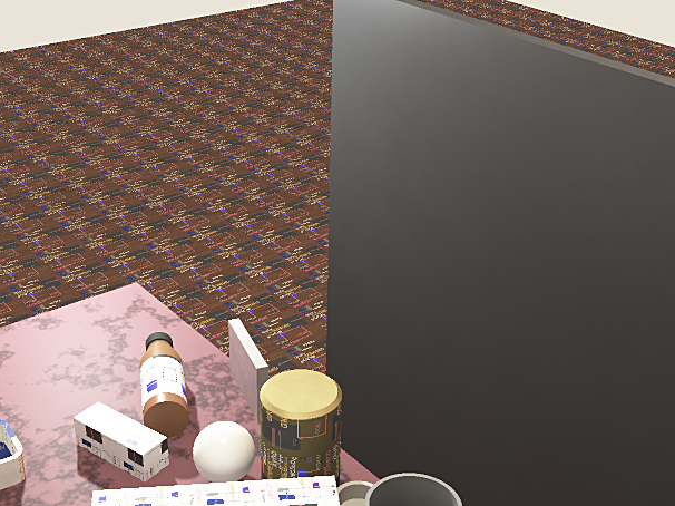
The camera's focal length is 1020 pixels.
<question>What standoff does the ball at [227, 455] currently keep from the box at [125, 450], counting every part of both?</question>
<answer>29 millimeters</answer>
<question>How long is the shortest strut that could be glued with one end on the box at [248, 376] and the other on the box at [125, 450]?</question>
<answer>107 millimeters</answer>
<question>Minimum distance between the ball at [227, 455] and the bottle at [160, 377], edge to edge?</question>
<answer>45 millimeters</answer>
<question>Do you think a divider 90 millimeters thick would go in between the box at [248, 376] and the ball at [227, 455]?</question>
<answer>No</answer>
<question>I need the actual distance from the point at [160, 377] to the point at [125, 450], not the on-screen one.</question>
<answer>99 millimeters</answer>
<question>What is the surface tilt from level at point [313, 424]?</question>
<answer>89 degrees</answer>
